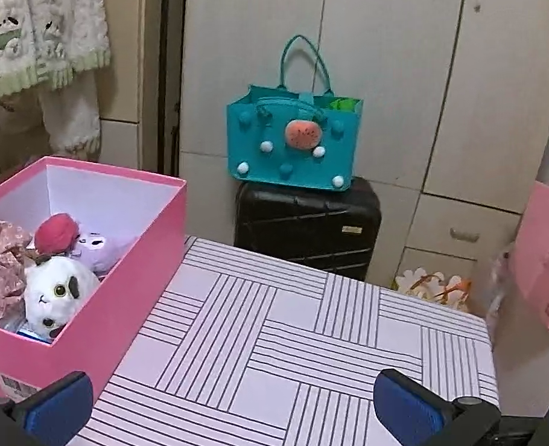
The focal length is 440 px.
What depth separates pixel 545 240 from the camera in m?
0.945

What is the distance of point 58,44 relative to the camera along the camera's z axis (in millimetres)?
1042

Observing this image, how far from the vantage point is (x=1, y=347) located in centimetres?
27.5

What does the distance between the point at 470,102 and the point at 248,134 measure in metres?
0.611

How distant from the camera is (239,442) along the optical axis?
0.344m

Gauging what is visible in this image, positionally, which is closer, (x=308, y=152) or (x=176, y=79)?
(x=308, y=152)

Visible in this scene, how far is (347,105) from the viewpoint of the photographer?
108.5 centimetres

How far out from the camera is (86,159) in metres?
1.324

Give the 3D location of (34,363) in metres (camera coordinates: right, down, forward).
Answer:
(-0.169, 0.097, 0.275)

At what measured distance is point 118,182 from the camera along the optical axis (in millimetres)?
523

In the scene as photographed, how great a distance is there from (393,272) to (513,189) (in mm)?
467

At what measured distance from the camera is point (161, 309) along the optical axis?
18.72 inches

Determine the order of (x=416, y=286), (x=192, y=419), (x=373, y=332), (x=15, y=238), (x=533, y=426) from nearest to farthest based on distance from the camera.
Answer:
(x=533, y=426) → (x=192, y=419) → (x=15, y=238) → (x=373, y=332) → (x=416, y=286)

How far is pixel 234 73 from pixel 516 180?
859 mm

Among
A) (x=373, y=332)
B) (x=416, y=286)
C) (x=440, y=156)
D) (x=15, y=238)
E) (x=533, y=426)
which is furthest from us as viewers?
(x=416, y=286)

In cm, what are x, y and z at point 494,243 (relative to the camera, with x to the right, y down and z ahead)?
(69.7, 4.8, 130.2)

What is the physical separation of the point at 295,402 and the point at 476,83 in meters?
1.027

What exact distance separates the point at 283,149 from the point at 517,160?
0.698 m

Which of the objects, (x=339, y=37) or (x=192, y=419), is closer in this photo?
(x=192, y=419)

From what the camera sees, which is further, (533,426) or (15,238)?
(15,238)

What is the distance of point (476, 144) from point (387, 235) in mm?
386

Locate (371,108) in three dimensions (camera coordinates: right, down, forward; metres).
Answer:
(0.260, -0.306, 1.159)

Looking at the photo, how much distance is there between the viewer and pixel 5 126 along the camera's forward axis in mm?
1338
